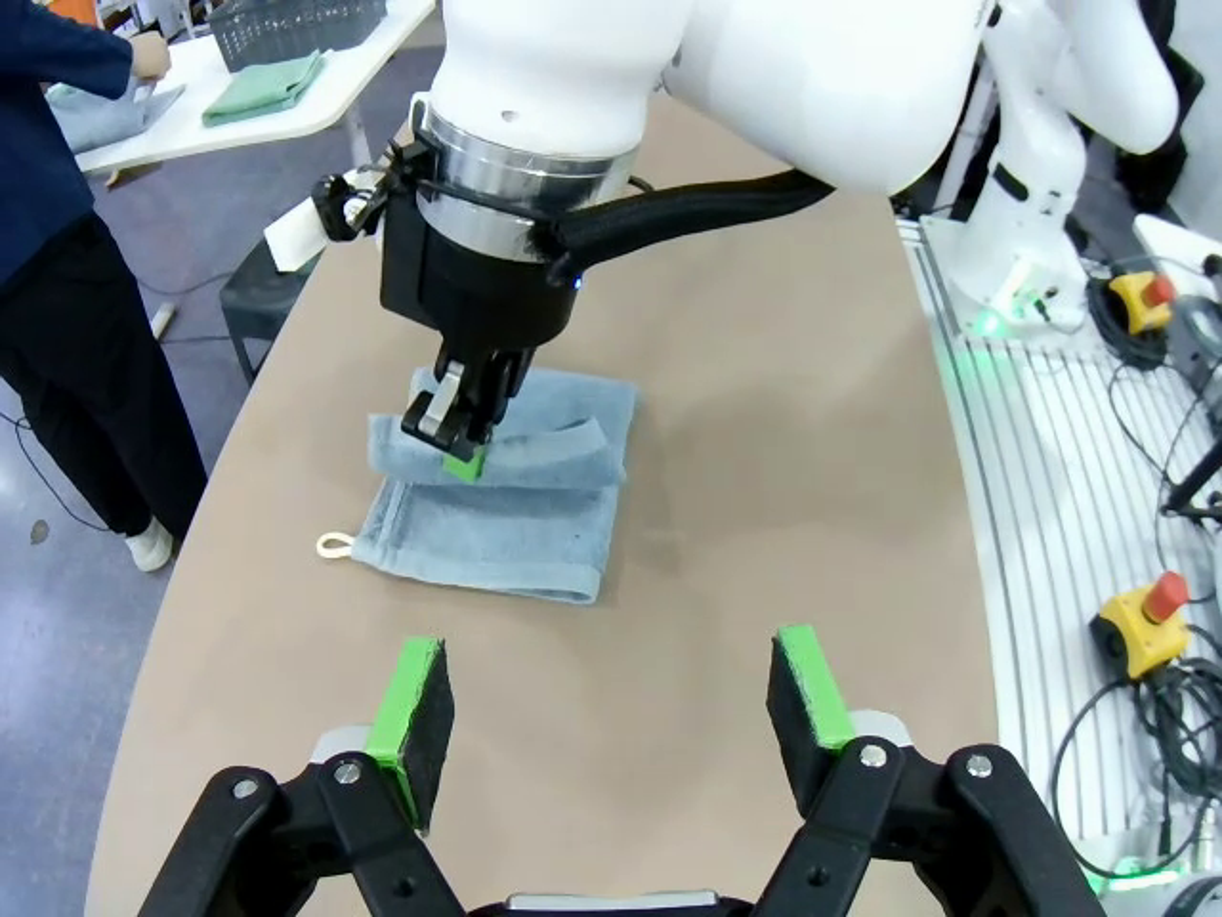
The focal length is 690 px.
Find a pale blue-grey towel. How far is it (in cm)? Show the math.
Pixel: (554, 526)
Opposite edges: (369, 458), (617, 494)
Size in the image = sqrt((617 - 369)^2 + (494 - 458)^2) = 251 px
Actual size ≈ 17.2 cm
Distance from the camera = focal length * actual size / size in the image = 690 * 17.2 / 251 = 47.3 cm
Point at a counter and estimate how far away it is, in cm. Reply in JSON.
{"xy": [762, 383], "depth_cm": 54.9}
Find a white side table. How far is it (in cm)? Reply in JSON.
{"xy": [287, 117], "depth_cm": 86.8}
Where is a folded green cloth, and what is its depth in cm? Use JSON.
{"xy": [266, 86], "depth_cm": 88.6}
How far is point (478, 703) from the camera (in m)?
0.41
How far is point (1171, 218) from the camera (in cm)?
231.7
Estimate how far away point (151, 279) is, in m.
2.02
